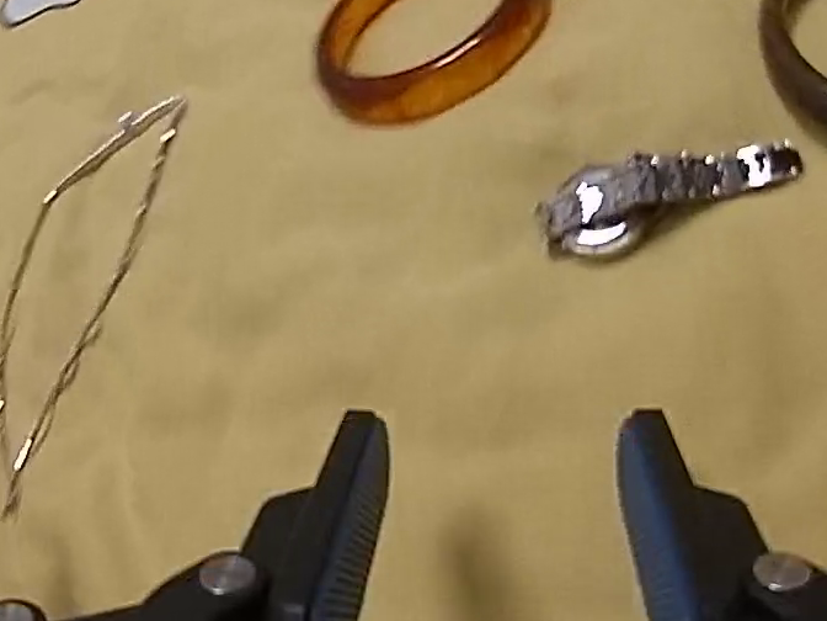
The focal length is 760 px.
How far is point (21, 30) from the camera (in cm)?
41.6
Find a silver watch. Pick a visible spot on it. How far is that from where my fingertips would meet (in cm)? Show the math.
Where the fingertips would meet: pixel (509, 441), depth ≈ 12.9 cm
Silver watch: pixel (657, 192), depth ≈ 16.6 cm
Ahead = object depth - fingertip depth = 16.6 - 12.9 = 3.7 cm
Right of the fingertips ≈ 3.3 cm
Down from the fingertips ≈ -4.5 cm
Total distance = sqrt(ahead^2 + right^2 + down^2) = sqrt(3.7^2 + 3.3^2 + (-4.5)^2) = 6.7 cm
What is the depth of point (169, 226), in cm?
24.0
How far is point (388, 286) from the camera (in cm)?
18.8
